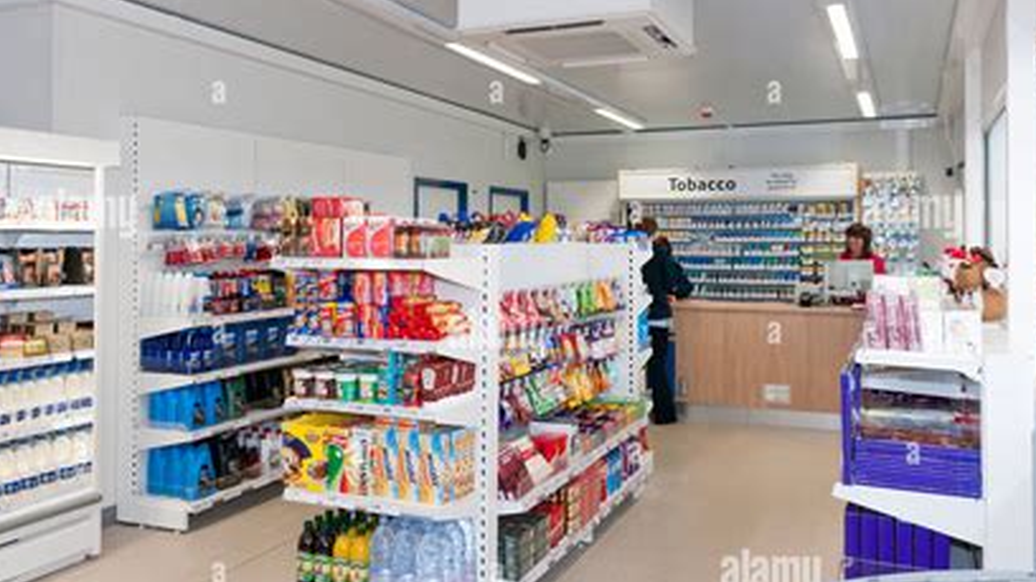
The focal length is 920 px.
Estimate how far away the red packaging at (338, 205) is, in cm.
440.0
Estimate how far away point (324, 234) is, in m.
4.25
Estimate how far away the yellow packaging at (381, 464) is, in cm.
405.9
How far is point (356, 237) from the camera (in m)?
4.16
